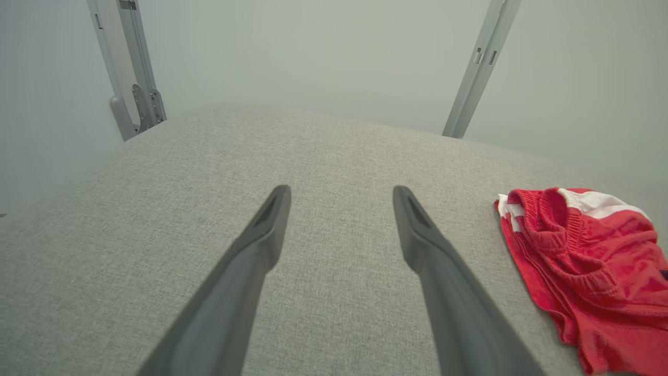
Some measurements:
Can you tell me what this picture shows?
Two grey gripper fingers reach over a plain greyish surface with a crumpled red and white garment on the right and pale walls with metal posts behind.

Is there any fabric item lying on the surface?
Yes, there is.

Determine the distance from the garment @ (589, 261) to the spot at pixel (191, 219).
34.4 centimeters

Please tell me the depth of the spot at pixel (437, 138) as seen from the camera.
46.3 centimeters

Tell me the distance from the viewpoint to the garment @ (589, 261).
19.4 centimeters

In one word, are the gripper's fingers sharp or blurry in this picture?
Blurry

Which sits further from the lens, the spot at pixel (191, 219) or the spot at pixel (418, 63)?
the spot at pixel (418, 63)

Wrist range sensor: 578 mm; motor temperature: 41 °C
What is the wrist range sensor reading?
578 mm

